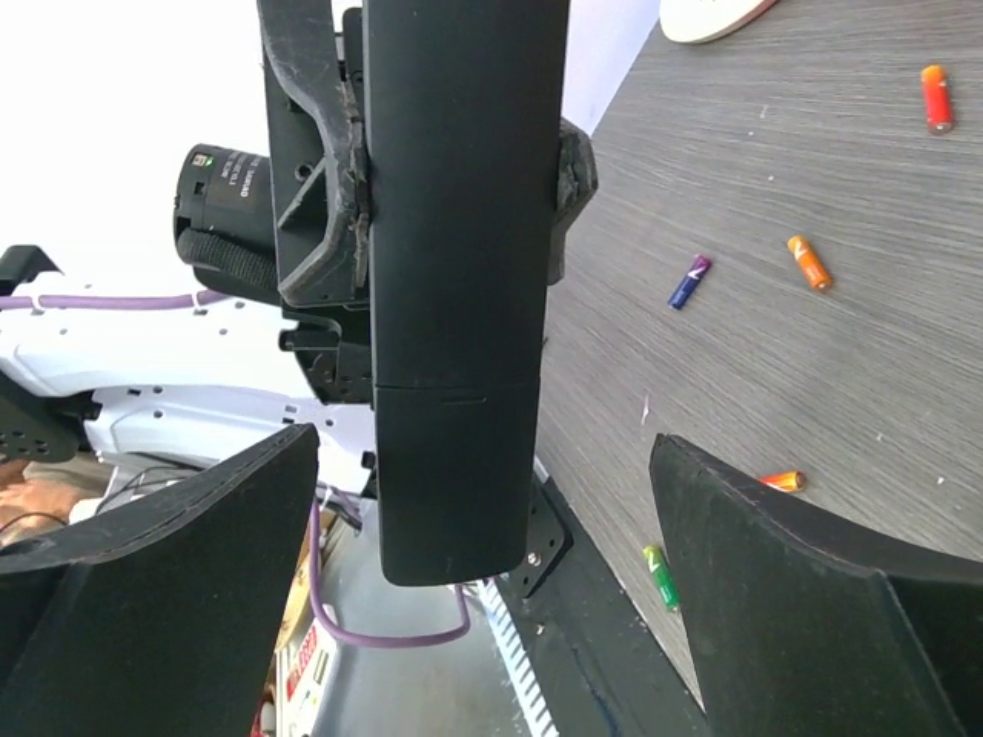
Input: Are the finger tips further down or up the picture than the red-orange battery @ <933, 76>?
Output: down
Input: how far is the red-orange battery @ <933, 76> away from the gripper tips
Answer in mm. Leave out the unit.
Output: 359
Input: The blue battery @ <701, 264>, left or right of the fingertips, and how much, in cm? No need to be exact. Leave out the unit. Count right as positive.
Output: +15
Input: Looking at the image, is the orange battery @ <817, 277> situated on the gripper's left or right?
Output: right
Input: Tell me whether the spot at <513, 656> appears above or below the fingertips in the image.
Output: below
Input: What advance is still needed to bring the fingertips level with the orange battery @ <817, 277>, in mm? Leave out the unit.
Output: 185
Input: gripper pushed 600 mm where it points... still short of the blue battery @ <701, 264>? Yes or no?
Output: no
